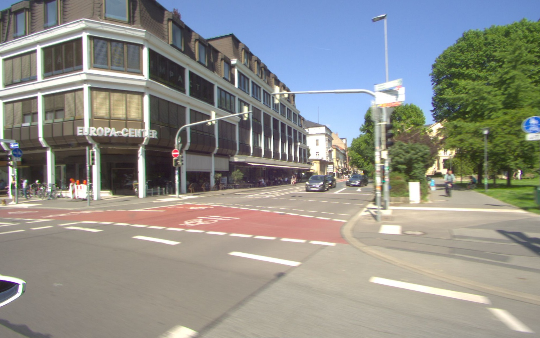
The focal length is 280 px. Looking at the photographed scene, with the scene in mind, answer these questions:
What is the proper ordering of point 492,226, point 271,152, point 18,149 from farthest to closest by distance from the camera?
point 271,152 → point 18,149 → point 492,226

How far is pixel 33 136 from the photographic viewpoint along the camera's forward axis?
20509mm

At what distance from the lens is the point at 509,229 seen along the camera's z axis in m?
7.39

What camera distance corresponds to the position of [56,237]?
6.78 metres

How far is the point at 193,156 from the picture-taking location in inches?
1012

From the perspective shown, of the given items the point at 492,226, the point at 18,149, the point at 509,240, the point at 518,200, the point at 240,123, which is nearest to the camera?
the point at 509,240

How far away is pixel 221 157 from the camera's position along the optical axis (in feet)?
100

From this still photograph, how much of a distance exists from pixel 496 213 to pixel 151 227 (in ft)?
40.0

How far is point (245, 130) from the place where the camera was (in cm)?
3545

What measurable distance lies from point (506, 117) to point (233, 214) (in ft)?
81.1

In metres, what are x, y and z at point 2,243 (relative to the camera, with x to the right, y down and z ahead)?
(-5.96, 1.48, 6.14)

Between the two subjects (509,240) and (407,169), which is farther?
(407,169)

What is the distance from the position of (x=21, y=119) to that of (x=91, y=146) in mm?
7385

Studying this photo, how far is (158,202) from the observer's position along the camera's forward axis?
17181mm

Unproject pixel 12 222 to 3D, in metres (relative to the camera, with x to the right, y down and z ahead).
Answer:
(-8.92, 1.59, 9.55)

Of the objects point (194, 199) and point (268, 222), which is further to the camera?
point (194, 199)

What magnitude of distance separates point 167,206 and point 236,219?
6.20 m

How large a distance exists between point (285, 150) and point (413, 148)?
36.3 meters

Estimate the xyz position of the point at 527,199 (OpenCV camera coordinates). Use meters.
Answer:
(13.11, 1.24, 14.06)

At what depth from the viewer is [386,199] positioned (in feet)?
40.1

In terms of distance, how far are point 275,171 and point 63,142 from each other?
1278 inches

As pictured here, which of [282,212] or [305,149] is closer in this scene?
[282,212]

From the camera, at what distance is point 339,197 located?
18787 mm
